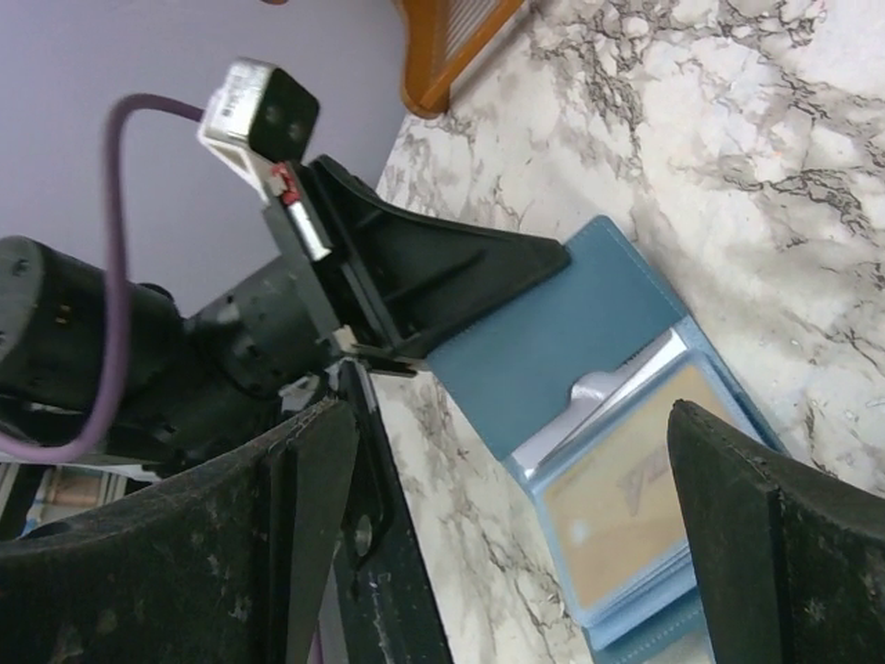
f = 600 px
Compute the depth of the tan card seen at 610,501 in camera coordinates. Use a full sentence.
The image puts the tan card seen at 610,501 at a depth of 23 cm.

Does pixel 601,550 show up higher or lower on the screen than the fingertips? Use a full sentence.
In the image, pixel 601,550 appears lower than the fingertips.

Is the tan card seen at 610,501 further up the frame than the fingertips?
No.

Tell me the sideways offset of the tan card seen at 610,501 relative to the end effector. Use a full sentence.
The horizontal offset in the image from the tool tip to the tan card seen at 610,501 is 4 cm right.

